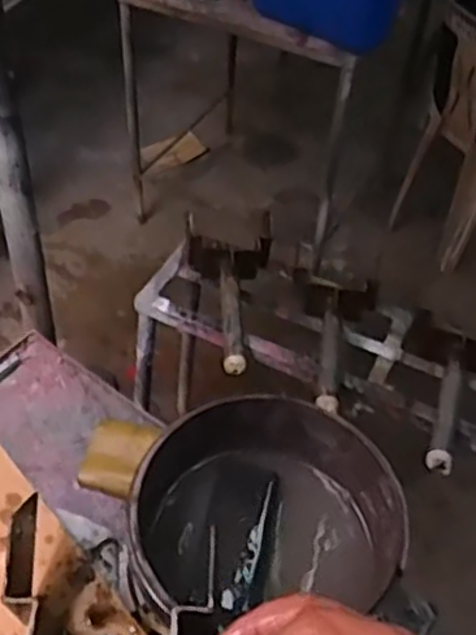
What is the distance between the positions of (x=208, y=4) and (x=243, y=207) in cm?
78.3

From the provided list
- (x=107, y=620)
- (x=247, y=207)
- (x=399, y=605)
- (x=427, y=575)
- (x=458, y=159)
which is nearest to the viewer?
(x=107, y=620)

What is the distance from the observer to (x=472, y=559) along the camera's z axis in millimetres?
1660

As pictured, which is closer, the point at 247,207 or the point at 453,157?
the point at 453,157

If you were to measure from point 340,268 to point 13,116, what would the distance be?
1.24 m

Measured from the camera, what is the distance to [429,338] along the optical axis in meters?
1.19

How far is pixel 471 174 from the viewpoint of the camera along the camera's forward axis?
2.09 m

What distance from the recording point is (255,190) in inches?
92.77

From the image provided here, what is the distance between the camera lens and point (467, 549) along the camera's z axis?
1.66 metres

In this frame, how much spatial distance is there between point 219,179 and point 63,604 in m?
1.92

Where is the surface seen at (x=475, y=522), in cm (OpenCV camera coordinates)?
(51.9, 44.7, 169.1)

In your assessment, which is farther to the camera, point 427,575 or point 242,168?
point 242,168

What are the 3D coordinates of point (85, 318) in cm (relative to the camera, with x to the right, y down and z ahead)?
(-41.3, 0.3, 202.5)

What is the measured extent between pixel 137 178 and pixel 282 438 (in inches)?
60.63

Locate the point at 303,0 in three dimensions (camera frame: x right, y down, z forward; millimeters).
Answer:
(141, -682, 1579)

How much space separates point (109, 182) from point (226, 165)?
40.3 cm

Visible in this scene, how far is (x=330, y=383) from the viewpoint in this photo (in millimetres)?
1115

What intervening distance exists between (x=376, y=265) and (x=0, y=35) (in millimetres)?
1485

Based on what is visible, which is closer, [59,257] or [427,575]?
[427,575]

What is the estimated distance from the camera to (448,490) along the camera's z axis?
1698mm

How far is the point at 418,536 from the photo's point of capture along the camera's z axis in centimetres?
163.6

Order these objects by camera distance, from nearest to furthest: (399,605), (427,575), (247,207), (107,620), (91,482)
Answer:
(107,620)
(399,605)
(91,482)
(427,575)
(247,207)

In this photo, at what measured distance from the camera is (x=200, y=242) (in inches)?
50.06
